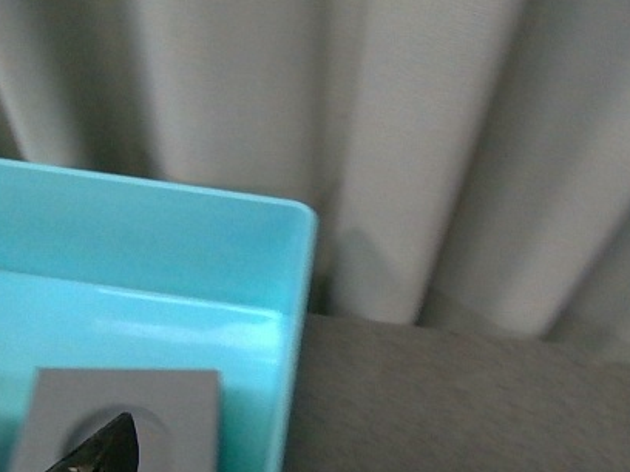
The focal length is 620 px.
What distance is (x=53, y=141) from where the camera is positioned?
1.181 feet

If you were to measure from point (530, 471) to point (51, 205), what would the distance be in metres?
0.34

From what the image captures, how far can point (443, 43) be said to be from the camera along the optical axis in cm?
28.4

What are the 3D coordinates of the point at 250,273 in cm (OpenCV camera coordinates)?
(-4.2, 2.6, 40.9)

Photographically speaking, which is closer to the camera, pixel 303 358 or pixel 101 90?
pixel 101 90

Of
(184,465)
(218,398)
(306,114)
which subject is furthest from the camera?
(306,114)

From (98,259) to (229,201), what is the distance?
0.11 metres

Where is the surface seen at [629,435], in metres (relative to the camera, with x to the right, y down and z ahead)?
(0.208, 0.132, 0.390)

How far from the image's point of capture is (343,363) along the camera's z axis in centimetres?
40.9

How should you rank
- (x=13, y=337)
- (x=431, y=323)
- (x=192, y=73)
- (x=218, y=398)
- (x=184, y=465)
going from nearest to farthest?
1. (x=184, y=465)
2. (x=218, y=398)
3. (x=192, y=73)
4. (x=13, y=337)
5. (x=431, y=323)

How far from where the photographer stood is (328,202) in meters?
0.42

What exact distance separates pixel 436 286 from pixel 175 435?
24.0cm

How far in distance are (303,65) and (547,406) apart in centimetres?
26.9

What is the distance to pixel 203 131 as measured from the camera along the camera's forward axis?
35.5 centimetres

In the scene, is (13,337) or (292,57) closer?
(292,57)

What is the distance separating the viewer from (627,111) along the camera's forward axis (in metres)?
0.31

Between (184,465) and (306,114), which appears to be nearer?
(184,465)

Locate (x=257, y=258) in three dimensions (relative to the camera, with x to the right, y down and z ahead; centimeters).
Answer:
(-3.7, 1.5, 39.7)

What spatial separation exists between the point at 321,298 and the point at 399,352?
7.6 centimetres

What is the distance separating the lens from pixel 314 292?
18.20 inches

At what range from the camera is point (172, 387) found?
11.68 inches

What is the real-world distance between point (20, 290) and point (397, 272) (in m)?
0.26

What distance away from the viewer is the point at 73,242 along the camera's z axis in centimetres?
40.2
